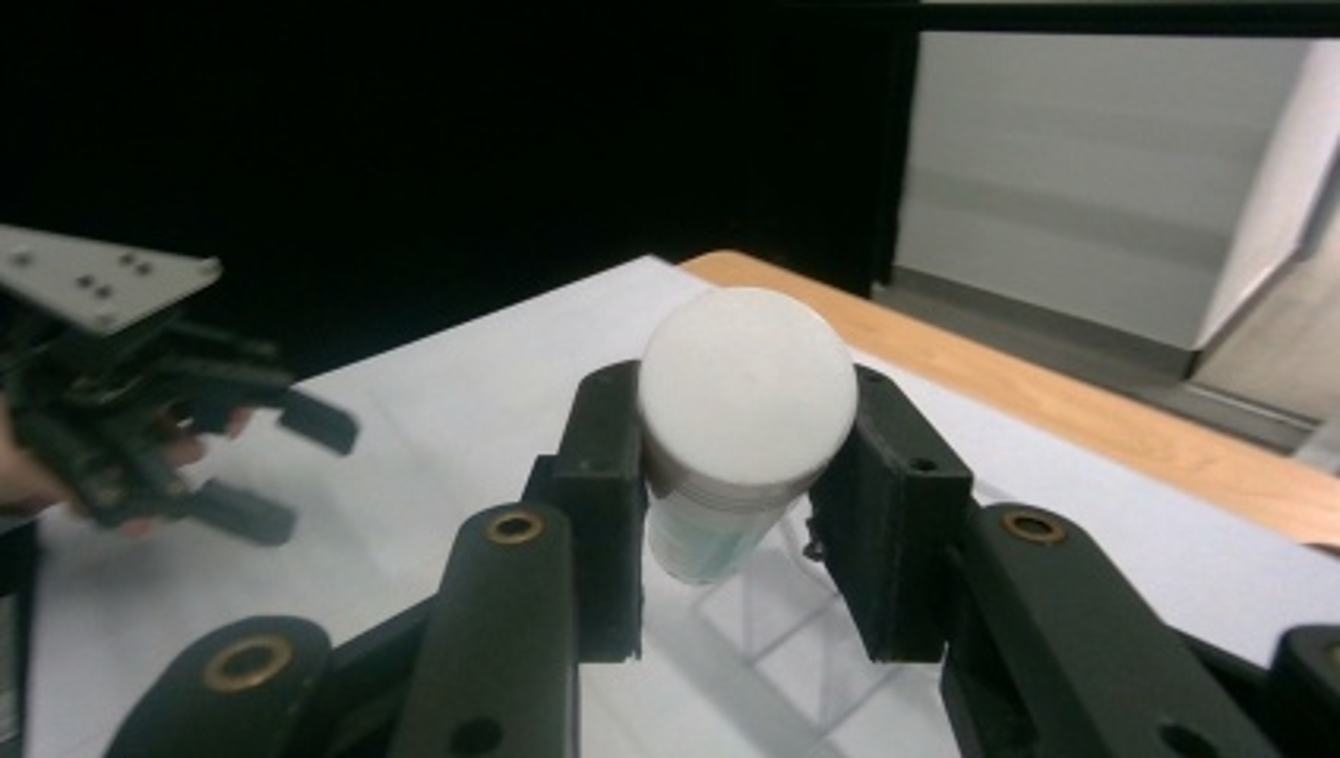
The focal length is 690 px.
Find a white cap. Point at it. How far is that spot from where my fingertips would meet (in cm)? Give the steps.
Where the fingertips would meet: at (723, 418), depth ≈ 11.2 cm
White cap: at (747, 380), depth ≈ 8.5 cm
Forward = object depth − fingertip depth = 8.5 − 11.2 = -2.7 cm
Right of the fingertips ≈ 0.1 cm
Down from the fingertips ≈ -0.6 cm
Straight-line distance = √(forward² + right² + down²) = √((-2.7)² + 0.1² + (-0.6)²) = 2.8 cm
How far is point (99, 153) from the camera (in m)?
0.689
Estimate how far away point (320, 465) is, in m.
0.447
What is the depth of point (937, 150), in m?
1.730
